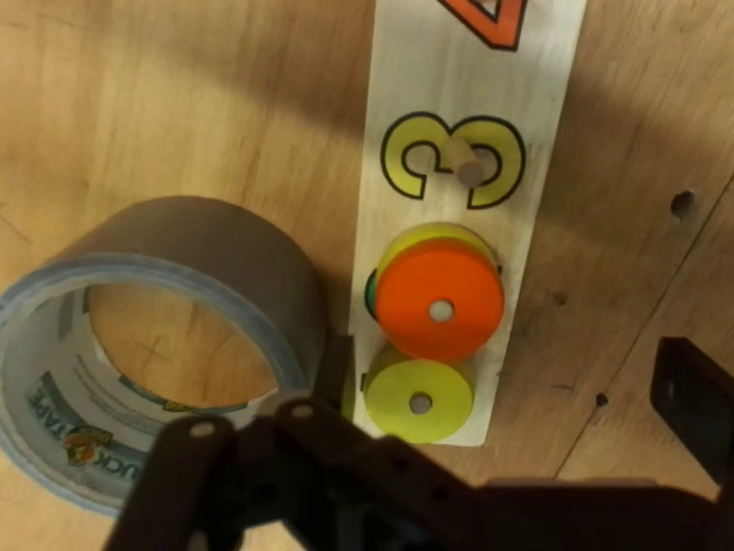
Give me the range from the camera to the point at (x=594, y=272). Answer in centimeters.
18.4
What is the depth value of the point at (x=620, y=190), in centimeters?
17.1
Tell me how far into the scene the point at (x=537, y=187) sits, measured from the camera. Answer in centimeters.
17.2
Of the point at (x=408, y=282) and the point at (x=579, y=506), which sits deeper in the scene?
point at (x=408, y=282)
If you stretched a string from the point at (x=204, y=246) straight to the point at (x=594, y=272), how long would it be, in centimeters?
12.4
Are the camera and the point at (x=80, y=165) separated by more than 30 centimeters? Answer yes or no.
No.
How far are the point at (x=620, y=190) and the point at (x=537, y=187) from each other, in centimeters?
2.6
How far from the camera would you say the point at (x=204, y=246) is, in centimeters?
15.1
